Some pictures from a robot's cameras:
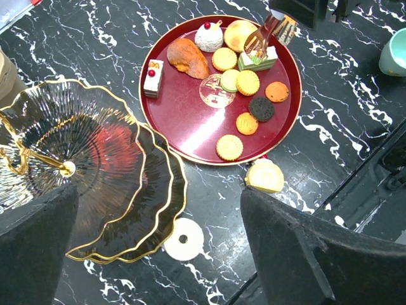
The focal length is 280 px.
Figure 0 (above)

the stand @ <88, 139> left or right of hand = left
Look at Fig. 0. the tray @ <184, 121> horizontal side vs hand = right
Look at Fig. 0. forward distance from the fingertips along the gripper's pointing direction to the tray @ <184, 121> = 30.5 centimetres
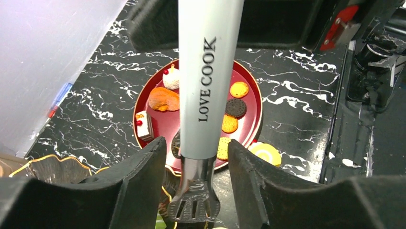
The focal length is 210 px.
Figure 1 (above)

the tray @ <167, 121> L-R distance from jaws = left 7.4 centimetres
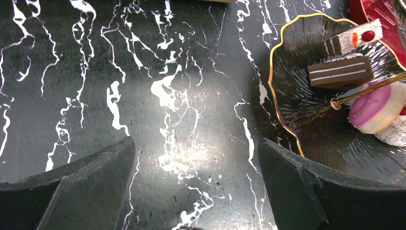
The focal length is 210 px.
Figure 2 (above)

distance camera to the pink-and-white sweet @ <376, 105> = 23.3 centimetres
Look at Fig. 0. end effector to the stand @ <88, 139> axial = 10.4 centimetres
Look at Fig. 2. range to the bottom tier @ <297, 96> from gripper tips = 17.5 centimetres
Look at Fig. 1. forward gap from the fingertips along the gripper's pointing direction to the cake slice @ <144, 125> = 20.2 centimetres
